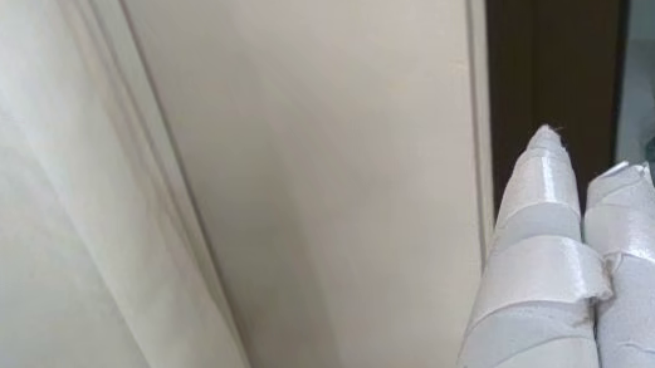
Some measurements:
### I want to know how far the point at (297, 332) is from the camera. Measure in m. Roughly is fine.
0.70 meters

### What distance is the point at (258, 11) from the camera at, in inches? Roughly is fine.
20 inches

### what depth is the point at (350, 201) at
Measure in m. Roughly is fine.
0.60 meters

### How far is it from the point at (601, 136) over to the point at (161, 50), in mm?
320 millimeters

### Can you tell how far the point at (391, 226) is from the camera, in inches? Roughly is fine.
24 inches

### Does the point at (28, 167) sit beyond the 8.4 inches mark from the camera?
Yes

